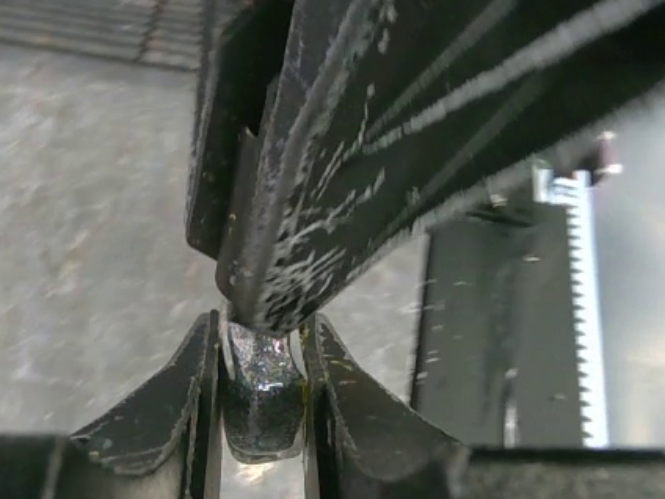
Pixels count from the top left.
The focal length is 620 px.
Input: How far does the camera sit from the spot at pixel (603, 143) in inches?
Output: 22.7 inches
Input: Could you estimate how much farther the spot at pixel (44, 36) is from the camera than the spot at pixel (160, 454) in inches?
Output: 18.1 inches
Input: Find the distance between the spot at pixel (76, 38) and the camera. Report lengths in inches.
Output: 21.1 inches
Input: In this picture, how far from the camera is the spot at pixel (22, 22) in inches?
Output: 21.1 inches
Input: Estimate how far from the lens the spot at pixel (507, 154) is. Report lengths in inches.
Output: 4.1 inches
